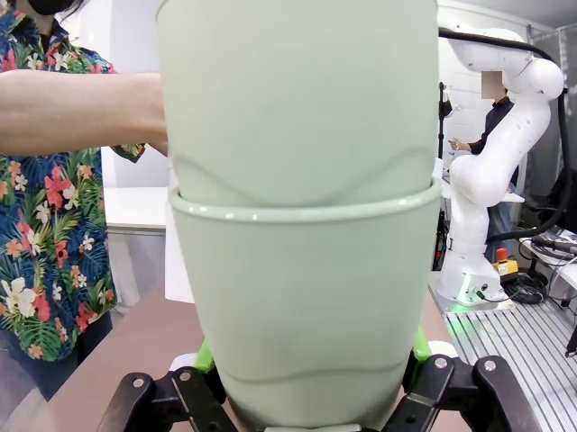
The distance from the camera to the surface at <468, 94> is 316 cm.
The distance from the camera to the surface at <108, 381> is 40 cm.
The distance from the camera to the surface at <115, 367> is 43 cm.
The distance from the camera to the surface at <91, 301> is 61 cm.
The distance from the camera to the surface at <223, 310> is 8 cm.
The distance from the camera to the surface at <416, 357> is 10 cm.
